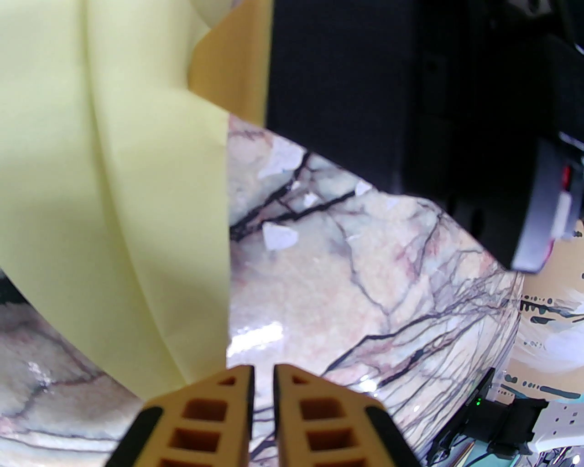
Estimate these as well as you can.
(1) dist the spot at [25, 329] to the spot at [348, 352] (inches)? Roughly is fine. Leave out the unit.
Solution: 6
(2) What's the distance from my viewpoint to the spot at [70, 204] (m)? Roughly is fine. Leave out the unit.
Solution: 0.08
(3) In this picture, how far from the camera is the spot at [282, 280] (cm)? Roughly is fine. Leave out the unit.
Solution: 11
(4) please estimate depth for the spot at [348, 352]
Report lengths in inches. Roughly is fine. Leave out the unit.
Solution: 5
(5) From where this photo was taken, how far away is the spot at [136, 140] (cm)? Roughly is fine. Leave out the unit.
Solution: 8
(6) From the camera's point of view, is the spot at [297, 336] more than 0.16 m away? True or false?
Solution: False
